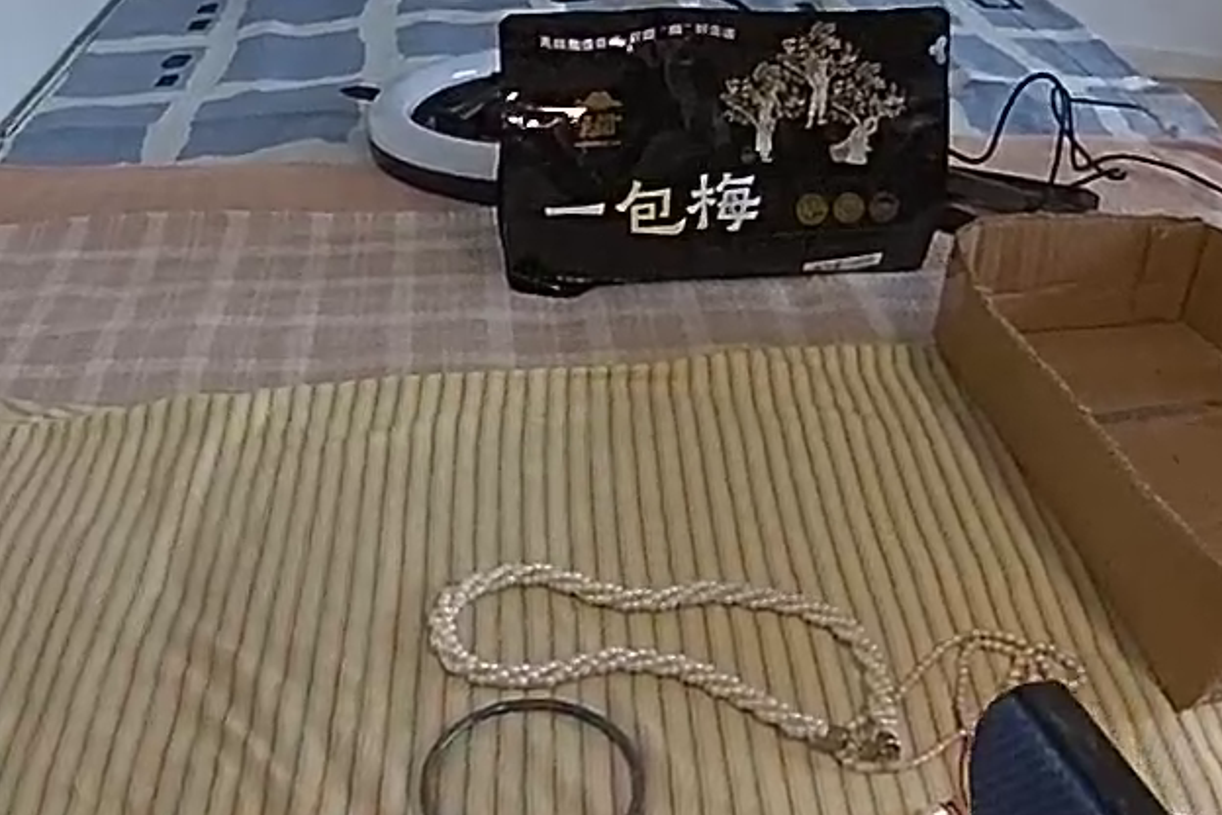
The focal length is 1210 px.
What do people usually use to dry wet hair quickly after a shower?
A hair dryer
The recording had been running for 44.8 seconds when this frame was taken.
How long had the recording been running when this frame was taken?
44.8 seconds
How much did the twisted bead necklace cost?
I can't tell the necklace's price from the photo.
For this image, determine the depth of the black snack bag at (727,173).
59.8 centimetres.
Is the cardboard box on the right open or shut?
Open
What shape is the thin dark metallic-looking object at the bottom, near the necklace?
It is a round ring, partly cut off by the edge of the photo.
